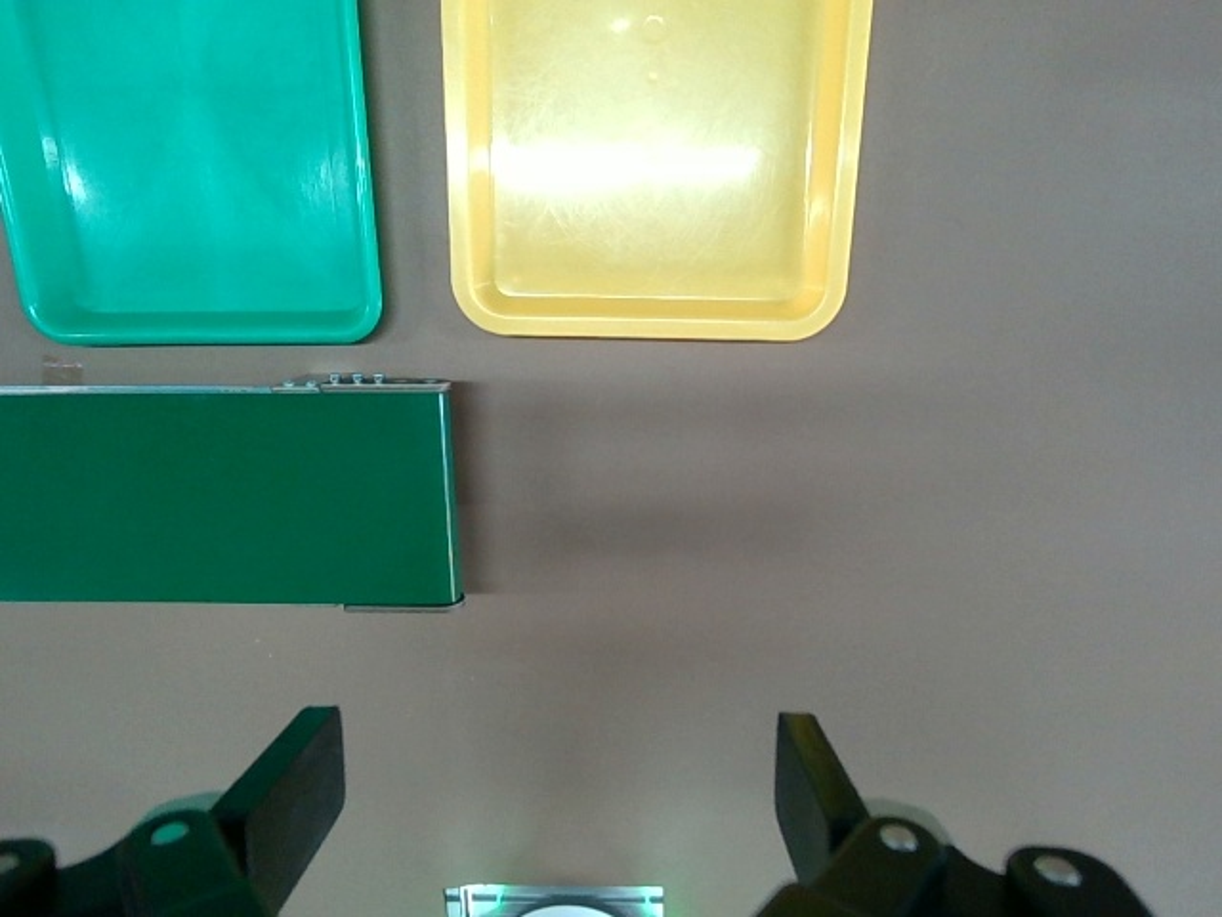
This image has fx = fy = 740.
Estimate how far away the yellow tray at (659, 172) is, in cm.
47.8
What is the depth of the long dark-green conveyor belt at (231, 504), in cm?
52.6
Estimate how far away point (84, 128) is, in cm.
50.2
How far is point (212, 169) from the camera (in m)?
0.505
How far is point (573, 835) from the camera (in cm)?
64.5
